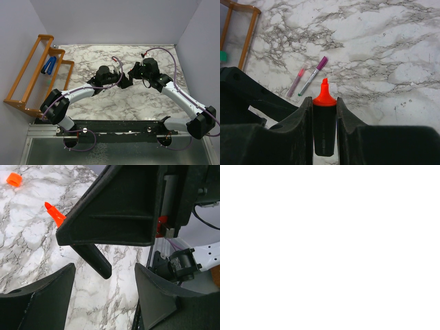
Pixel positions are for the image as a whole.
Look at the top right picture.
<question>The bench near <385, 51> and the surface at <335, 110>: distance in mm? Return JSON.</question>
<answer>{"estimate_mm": 245}</answer>
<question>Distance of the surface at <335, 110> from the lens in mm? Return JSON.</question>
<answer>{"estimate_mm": 141}</answer>
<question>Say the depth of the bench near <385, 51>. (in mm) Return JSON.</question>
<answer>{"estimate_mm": 323}</answer>
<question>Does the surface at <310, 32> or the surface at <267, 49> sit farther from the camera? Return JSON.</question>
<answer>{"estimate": "surface at <267, 49>"}</answer>
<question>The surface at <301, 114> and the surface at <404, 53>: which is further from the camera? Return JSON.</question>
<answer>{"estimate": "surface at <404, 53>"}</answer>
